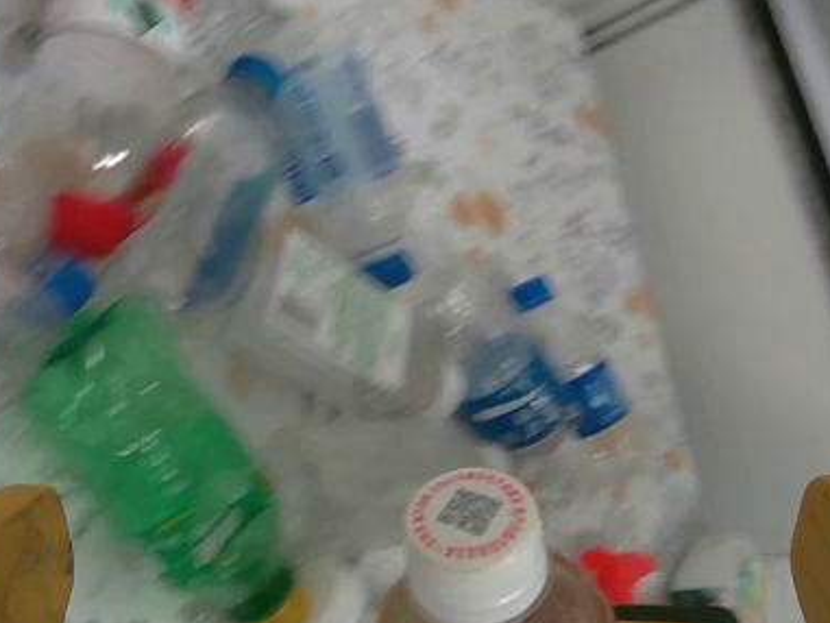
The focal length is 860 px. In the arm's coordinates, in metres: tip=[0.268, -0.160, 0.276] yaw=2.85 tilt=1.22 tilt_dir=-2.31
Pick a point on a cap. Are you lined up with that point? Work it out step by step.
Cap: at (478, 558)
Where the gripper would land if lowered straight down: left of the picture
Error right in the picture ≈ 0.075 m
Error up in the picture ≈ 0.012 m
Picture right, in the arm's axes = (cos(yaw), sin(yaw)) = (cos(2.85), sin(2.85)) = (-0.958, 0.287)
Picture up, in the arm's axes = (-sin(yaw), cos(yaw)) = (-0.287, -0.958)
Move = error right × picture right + error up × picture up = 0.075 × (-0.958, 0.287) + 0.012 × (-0.287, -0.958) = (-0.075, 0.010) m
New position = tip + move = (0.268, -0.160) + (-0.075, 0.010) = (0.193, -0.150) m
Distance to move = √((-0.075)² + 0.010²) = 0.076 m
Lined up (within 0.02 m)? 0.076 ≥ 0.02, so no
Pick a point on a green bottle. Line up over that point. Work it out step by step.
Green bottle: at (114, 401)
Where the gripper would land if lowered straight down: left of the picture
Error right in the picture ≈ 0.078 m
Error up in the picture ≈ 0.086 m
Picture right, in the arm's axes = (cos(yaw), sin(yaw)) = (cos(2.85), sin(2.85)) = (-0.958, 0.287)
Picture up, in the arm's axes = (-sin(yaw), cos(yaw)) = (-0.287, -0.958)
Move = error right × picture right + error up × picture up = 0.078 × (-0.958, 0.287) + 0.086 × (-0.287, -0.958) = (-0.099, -0.060) m
New position = tip + move = (0.268, -0.160) + (-0.099, -0.060) = (0.169, -0.220) m
Distance to move = √((-0.099)² + (-0.060)²) = 0.116 m
Already lined up (within 0.02 m)? 0.116 ≥ 0.02, so no
